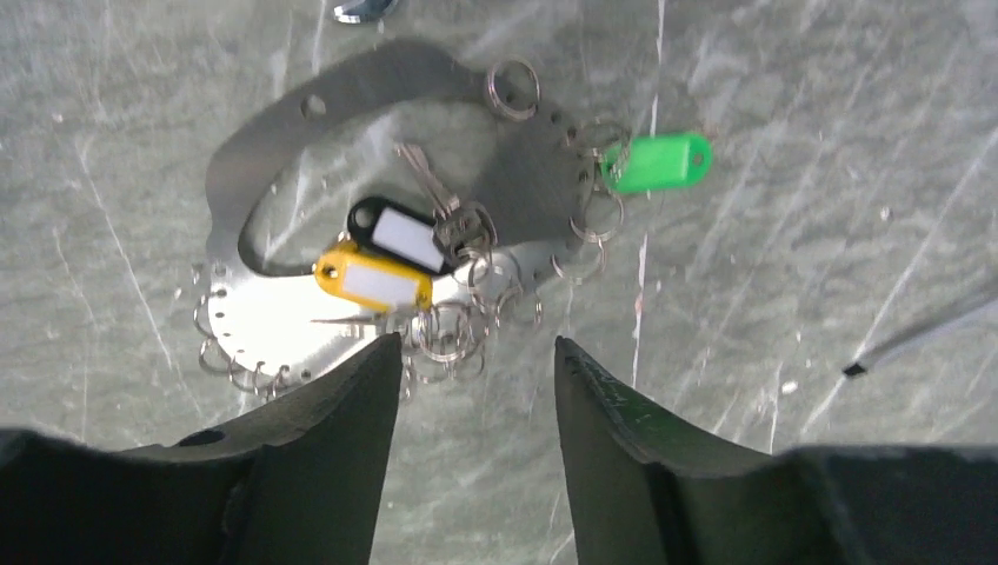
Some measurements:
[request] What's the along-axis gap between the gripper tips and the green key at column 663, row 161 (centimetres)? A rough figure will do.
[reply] 9
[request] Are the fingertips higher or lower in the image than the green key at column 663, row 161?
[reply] lower
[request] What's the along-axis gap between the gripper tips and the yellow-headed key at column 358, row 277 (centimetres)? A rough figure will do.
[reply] 5
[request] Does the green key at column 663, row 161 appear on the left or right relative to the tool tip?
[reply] right
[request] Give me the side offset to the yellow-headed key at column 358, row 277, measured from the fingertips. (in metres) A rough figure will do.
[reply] 0.05 left
